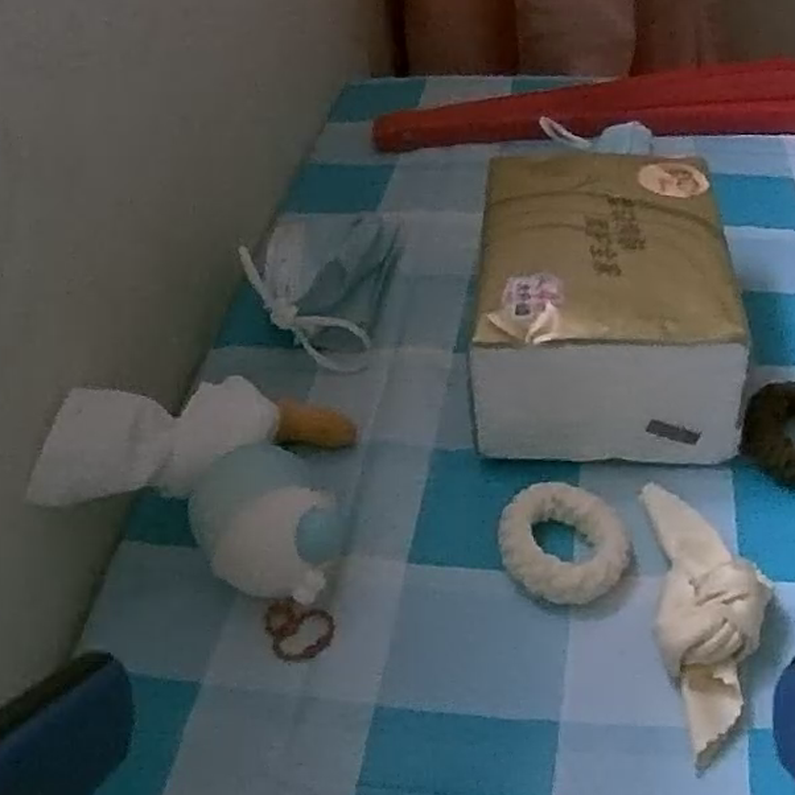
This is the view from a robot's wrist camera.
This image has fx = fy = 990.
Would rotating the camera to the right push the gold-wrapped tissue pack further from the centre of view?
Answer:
no
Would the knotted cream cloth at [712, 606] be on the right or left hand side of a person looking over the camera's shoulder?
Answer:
right
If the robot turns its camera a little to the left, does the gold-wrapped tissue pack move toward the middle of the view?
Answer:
no
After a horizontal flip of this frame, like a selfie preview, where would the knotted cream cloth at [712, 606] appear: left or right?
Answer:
left
